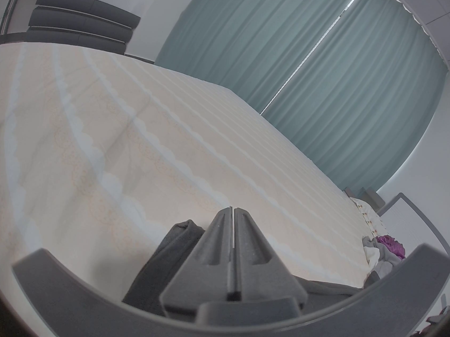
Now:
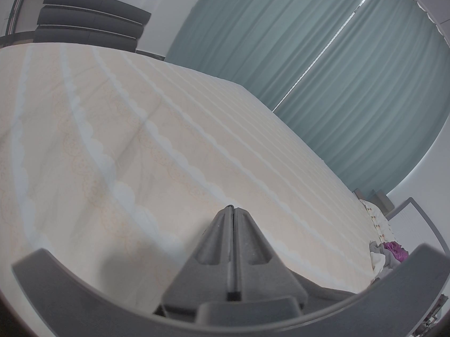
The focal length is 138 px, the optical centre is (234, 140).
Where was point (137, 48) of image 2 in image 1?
[126, 52]
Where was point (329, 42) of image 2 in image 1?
[315, 46]
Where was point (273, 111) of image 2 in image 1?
[261, 113]
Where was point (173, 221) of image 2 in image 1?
[160, 211]
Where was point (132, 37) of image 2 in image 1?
[121, 41]
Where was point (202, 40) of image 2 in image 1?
[191, 45]
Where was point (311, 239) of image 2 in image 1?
[301, 233]
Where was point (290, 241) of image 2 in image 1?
[279, 234]
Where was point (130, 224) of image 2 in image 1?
[117, 213]
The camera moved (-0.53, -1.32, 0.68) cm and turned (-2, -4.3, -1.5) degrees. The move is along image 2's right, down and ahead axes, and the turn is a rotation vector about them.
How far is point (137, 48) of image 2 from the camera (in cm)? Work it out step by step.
Match in image 1: (126, 52)
Lens distortion: too large to triangulate
Depth ≈ 130.6 cm
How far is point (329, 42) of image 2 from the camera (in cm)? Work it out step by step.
Match in image 1: (315, 46)
Lens distortion: too large to triangulate
Depth ≈ 95.6 cm
